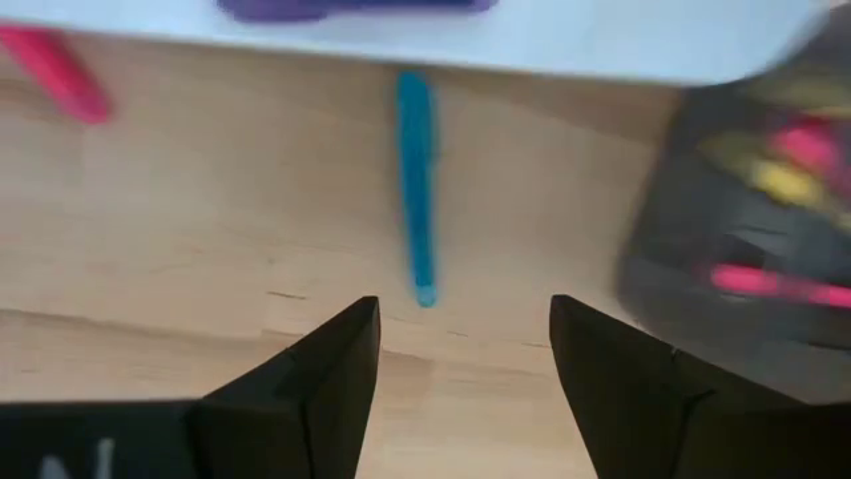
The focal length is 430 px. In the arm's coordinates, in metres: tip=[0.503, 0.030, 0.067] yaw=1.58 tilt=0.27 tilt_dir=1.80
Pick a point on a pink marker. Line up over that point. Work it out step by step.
Pink marker: at (36, 48)
Going straight down, the gripper lands at: (411, 244)
Gap right in the picture ≈ -0.113 m
Gap up in the picture ≈ 0.069 m
Picture right, in the arm's axes = (cos(yaw), sin(yaw)) = (cos(1.58), sin(1.58)) = (-0.009, 1.000)
Picture up, in the arm's axes = (-sin(yaw), cos(yaw)) = (-1.000, -0.009)
Move = gap right × picture right + gap up × picture up = -0.113 × (-0.009, 1.000) + 0.069 × (-1.000, -0.009) = (-0.068, -0.114) m
New position = tip + move = (0.503, 0.030) + (-0.068, -0.114) = (0.435, -0.084) m
Distance to move = √((-0.068)² + (-0.114)²) = 0.133 m
Lined up before moving (within 0.02 m)? 0.133 ≥ 0.02, so no
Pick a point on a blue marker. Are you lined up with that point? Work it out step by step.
Blue marker: at (415, 135)
Going straight down, the gripper lands at: (411, 244)
Gap right in the picture ≈ 0.002 m
Gap up in the picture ≈ 0.042 m
Picture right, in the arm's axes = (cos(yaw), sin(yaw)) = (cos(1.58), sin(1.58)) = (-0.009, 1.000)
Picture up, in the arm's axes = (-sin(yaw), cos(yaw)) = (-1.000, -0.009)
Move = gap right × picture right + gap up × picture up = 0.002 × (-0.009, 1.000) + 0.042 × (-1.000, -0.009) = (-0.042, 0.002) m
New position = tip + move = (0.503, 0.030) + (-0.042, 0.002) = (0.461, 0.032) m
Distance to move = √((-0.042)² + 0.002²) = 0.042 m
Lined up (within 0.02 m)? 0.042 ≥ 0.02, so no
